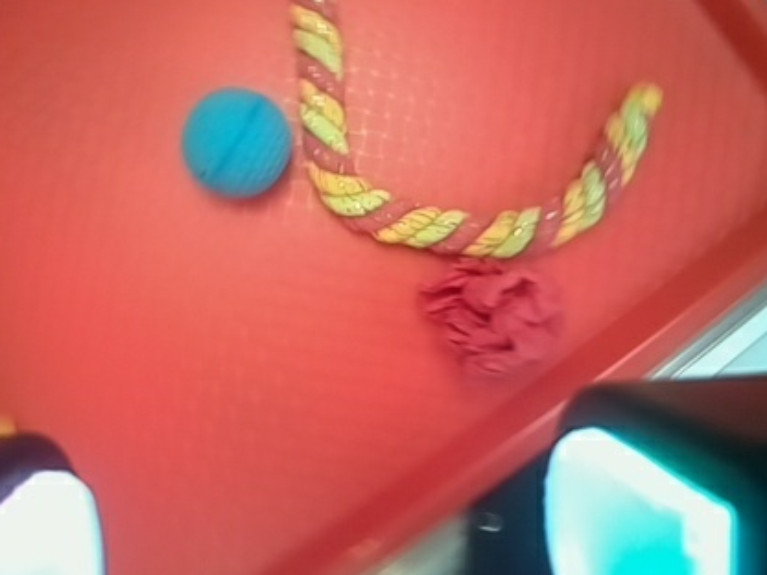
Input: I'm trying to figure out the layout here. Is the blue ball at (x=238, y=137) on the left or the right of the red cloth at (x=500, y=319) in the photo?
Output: left
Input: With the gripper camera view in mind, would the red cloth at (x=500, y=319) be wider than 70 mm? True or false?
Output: false
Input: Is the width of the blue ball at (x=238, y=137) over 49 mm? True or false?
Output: false
